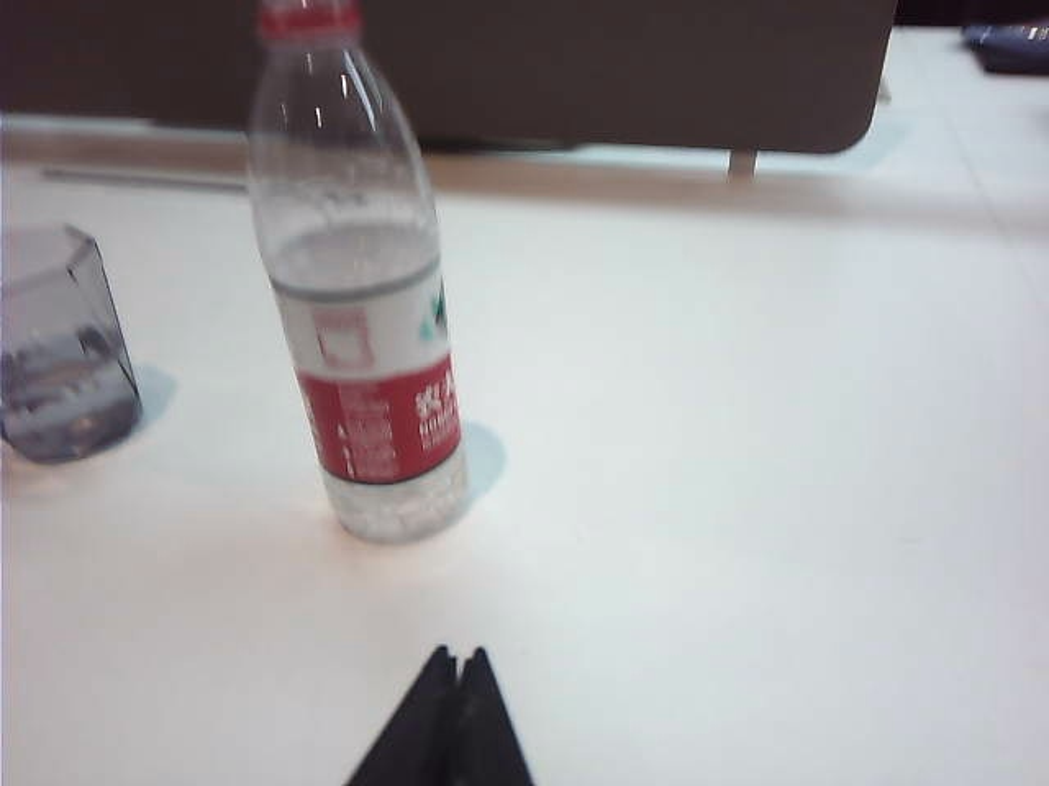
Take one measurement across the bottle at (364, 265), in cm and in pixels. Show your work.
Real size ≈ 6.0 cm
Opposite edges: (270, 281), (439, 253)
Apparent size = √((439 - 270)² + (281 - 253)²) = 171 px
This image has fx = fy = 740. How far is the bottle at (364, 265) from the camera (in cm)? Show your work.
Distance = focal length × real size / apparent size = 740 × 6.0 / 171 = 26.0 cm
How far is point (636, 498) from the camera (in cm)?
34.8
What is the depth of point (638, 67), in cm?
65.4
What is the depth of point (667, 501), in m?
0.346
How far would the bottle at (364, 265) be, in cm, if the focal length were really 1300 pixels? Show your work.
Distance = focal length × real size / apparent size = 1300 × 6.0 / 171 = 45.6 cm
